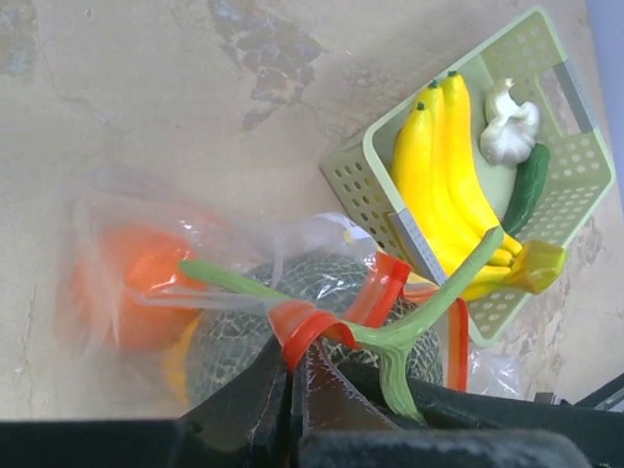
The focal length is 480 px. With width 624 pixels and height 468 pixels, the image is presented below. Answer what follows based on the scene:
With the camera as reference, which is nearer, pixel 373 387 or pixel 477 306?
pixel 373 387

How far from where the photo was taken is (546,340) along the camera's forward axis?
56.8 cm

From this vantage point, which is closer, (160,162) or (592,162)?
(160,162)

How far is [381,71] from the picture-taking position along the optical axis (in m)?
0.477

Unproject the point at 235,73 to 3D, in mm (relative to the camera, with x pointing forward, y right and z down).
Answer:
(395, -62, -130)

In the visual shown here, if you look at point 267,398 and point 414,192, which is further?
point 414,192

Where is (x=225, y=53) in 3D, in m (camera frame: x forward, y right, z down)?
(0.393, -0.069, -0.145)

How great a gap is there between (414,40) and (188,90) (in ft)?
0.846

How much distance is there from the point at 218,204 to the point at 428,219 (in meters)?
0.165

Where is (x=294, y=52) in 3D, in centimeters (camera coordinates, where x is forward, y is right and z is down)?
(42.7, -1.5, -15.9)

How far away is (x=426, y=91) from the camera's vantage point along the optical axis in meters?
0.359

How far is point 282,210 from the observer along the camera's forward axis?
1.324 feet

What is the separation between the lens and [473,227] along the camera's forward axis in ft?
1.385

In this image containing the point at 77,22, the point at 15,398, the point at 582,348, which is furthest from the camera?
the point at 582,348

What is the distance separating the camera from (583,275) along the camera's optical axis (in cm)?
62.3

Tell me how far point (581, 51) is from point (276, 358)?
74.3 cm

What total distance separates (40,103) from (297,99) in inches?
7.77

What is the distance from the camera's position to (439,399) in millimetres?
147

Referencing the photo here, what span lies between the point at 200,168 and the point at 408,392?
0.270m

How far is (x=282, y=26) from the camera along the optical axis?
1.390ft

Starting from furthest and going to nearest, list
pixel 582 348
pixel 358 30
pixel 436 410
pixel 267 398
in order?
pixel 582 348
pixel 358 30
pixel 436 410
pixel 267 398

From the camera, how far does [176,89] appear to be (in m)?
0.368

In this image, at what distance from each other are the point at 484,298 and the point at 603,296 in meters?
0.315
